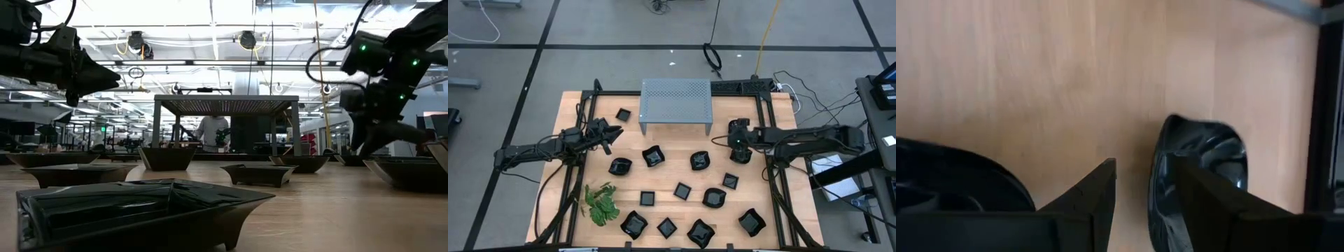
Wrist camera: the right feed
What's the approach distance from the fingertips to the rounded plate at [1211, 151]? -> 3.3 centimeters
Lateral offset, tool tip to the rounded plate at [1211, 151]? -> Right: 4.7 centimeters
